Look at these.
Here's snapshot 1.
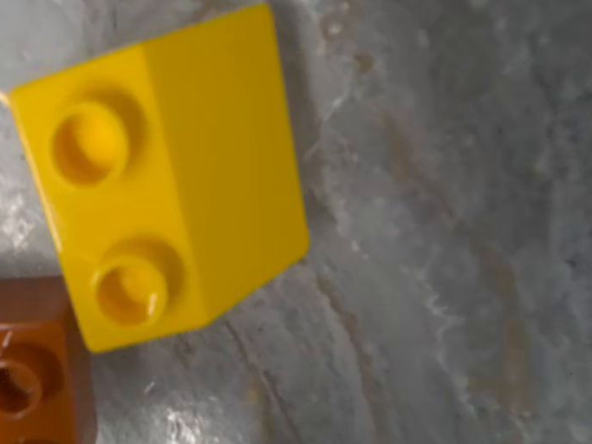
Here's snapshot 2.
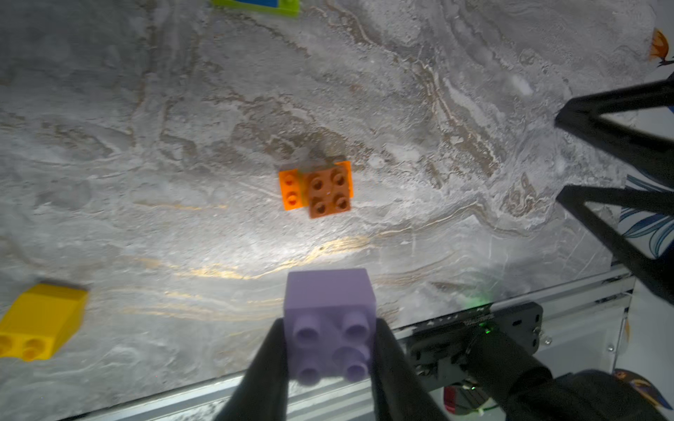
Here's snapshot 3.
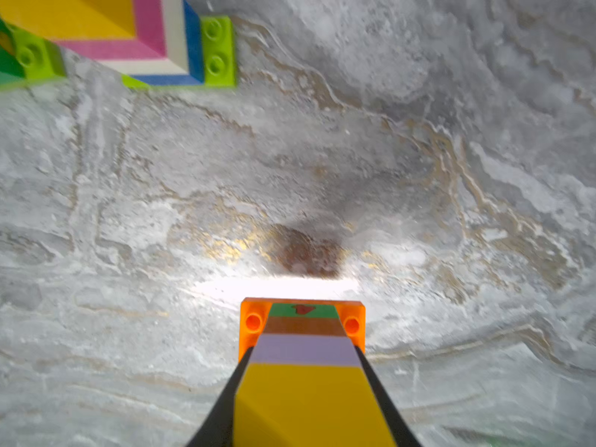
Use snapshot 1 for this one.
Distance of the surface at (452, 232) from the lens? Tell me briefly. Measured from the camera, the surface at (452, 232) is 105mm away.
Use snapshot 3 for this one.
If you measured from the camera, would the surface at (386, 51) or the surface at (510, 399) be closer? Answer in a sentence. Between the surface at (386, 51) and the surface at (510, 399), the one more in the foreground is the surface at (386, 51).
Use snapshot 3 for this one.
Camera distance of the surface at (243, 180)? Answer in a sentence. The photo places the surface at (243, 180) at a depth of 162mm.
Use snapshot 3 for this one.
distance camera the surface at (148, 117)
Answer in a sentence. The camera sees the surface at (148, 117) at a depth of 156mm.
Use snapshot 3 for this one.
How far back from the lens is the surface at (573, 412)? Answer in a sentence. The distance between the lens and the surface at (573, 412) is 189mm.
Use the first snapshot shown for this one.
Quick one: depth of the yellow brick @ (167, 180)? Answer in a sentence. Looking through the camera, the yellow brick @ (167, 180) is about 68mm away.
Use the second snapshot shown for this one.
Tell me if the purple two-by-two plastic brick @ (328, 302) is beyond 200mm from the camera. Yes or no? No.
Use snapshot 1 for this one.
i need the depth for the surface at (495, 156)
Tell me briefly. Measured from the camera, the surface at (495, 156) is 104mm away.
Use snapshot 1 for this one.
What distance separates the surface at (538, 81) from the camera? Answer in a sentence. The estimated depth of the surface at (538, 81) from the camera is 102mm.
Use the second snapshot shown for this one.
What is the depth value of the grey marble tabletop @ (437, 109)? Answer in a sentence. The photo places the grey marble tabletop @ (437, 109) at a depth of 227mm.
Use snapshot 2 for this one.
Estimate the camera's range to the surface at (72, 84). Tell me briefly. The depth of the surface at (72, 84) is 158mm.
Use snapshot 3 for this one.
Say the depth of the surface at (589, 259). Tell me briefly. The surface at (589, 259) is at a depth of 163mm.
